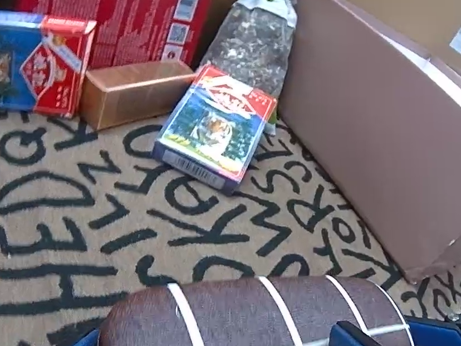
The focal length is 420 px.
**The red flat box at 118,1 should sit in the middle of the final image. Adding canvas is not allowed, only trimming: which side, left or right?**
right

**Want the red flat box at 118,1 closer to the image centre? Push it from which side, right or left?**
left

